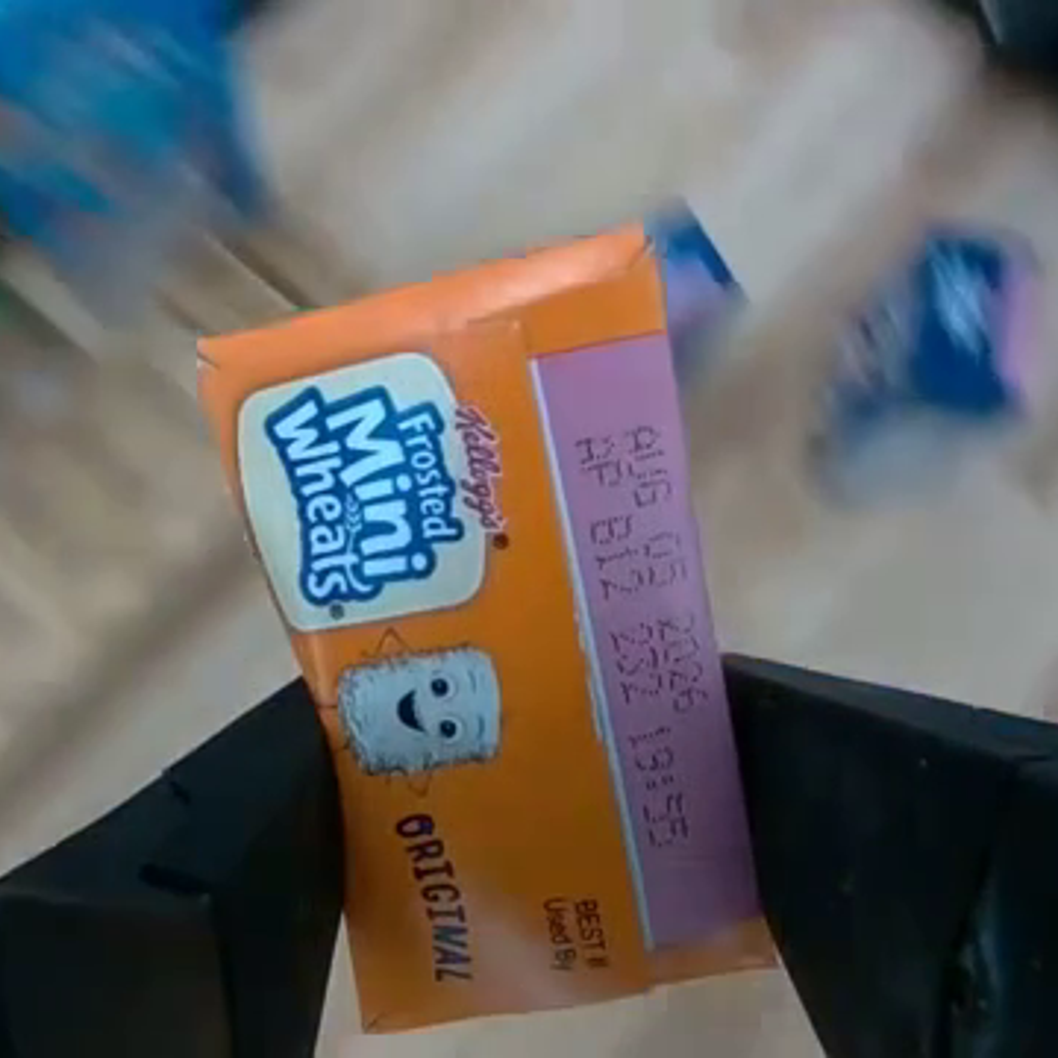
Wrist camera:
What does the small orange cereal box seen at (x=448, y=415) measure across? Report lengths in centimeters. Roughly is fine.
4 centimeters

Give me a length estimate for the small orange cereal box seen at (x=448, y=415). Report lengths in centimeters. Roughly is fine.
7 centimeters

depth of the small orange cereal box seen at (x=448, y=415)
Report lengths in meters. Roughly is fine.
0.09 meters

